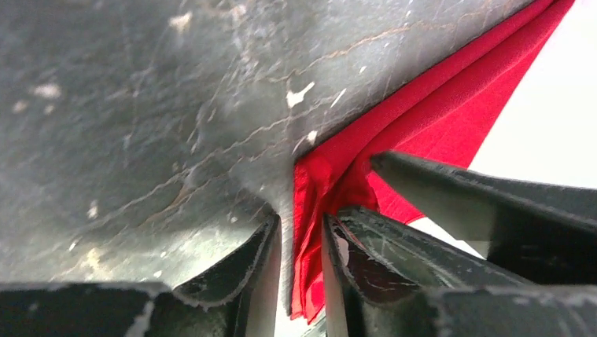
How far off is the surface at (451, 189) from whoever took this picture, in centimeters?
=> 12.2 cm
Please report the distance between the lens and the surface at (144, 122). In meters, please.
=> 0.075 m
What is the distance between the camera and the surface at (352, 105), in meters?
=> 0.134 m
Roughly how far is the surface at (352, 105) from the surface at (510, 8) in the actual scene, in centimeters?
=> 12.8 cm
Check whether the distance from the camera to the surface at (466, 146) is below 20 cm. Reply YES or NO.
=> NO
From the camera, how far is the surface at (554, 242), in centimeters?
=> 11.2 cm
